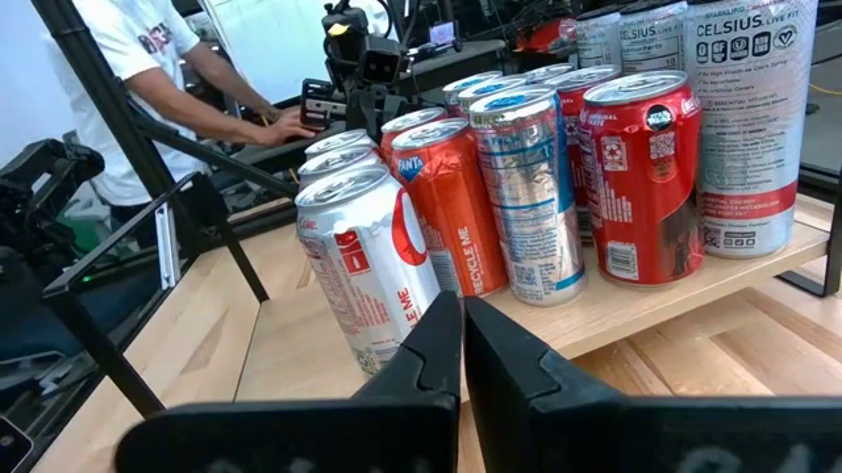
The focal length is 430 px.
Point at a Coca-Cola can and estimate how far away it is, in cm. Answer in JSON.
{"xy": [361, 238], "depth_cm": 21.5}
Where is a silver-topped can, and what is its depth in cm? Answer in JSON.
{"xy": [516, 117], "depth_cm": 23.3}
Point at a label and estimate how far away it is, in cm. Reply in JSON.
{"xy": [650, 28], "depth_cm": 27.5}
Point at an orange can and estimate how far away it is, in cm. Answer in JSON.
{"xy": [434, 155], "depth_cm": 26.2}
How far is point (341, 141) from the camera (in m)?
0.346
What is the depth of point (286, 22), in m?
3.036
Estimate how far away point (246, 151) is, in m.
1.171
